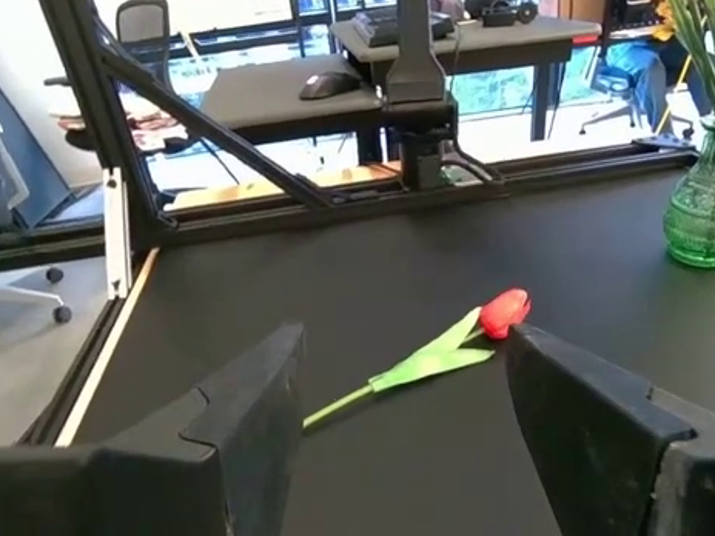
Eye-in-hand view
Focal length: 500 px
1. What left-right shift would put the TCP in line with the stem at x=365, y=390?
left 15 mm
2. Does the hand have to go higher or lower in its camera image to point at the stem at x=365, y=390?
down
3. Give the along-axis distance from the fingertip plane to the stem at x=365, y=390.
approximately 214 mm
